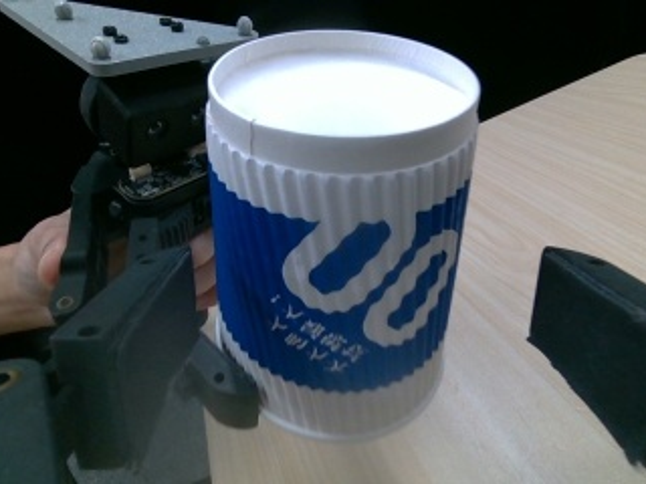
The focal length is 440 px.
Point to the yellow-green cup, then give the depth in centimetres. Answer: not in the image
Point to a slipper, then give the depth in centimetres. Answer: not in frame
